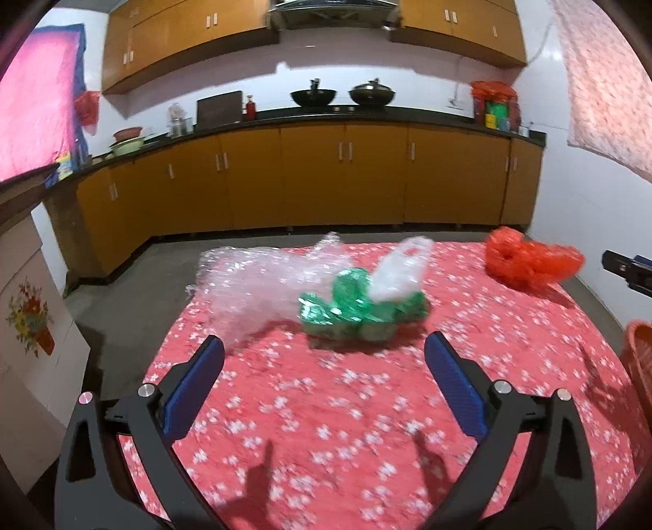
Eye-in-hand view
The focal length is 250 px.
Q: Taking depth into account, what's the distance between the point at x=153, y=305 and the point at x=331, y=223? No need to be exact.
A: 118 cm.
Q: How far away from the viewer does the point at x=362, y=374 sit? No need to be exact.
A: 20 cm.
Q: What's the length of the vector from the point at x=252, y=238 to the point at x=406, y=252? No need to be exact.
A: 155 cm.
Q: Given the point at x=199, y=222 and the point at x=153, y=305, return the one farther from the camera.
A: The point at x=199, y=222.
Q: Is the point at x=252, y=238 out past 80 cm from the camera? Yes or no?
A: Yes.
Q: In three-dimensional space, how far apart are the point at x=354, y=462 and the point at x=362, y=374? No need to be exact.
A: 8 cm.
